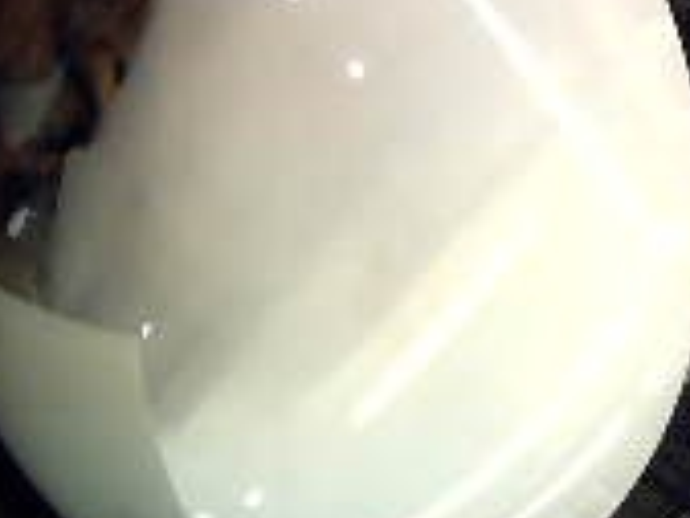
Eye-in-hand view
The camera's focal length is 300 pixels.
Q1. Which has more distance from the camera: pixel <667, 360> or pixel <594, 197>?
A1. The more distant is pixel <667, 360>.

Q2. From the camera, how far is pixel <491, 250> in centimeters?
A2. Estimated at 7.8 cm.

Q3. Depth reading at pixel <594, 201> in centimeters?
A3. Roughly 7.3 cm from the viewpoint.

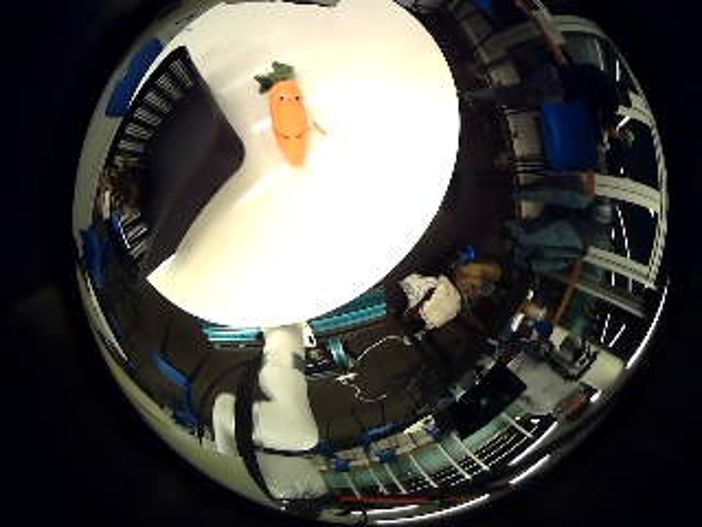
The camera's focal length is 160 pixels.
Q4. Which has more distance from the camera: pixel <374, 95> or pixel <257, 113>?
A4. The more distant is pixel <374, 95>.

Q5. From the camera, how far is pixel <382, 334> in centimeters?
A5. Estimated at 132.4 cm.

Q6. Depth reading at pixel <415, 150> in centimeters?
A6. Roughly 34.4 cm from the viewpoint.

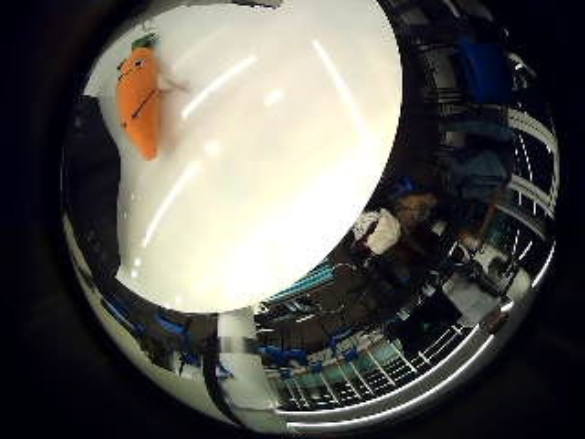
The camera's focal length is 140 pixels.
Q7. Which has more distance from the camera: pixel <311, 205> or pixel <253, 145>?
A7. The more distant is pixel <311, 205>.

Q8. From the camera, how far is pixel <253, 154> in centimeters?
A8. Estimated at 15.0 cm.

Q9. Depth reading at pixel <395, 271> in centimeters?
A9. Roughly 140.1 cm from the viewpoint.

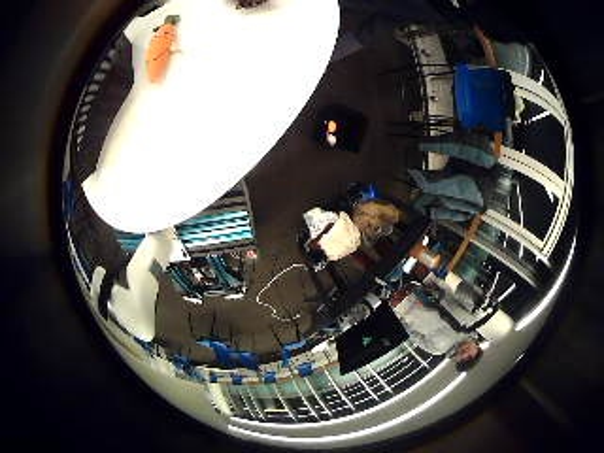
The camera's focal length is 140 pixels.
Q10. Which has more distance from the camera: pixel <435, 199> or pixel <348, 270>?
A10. The more distant is pixel <348, 270>.

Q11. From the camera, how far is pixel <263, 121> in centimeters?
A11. Estimated at 25.8 cm.

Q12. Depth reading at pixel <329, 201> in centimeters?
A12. Roughly 127.2 cm from the viewpoint.

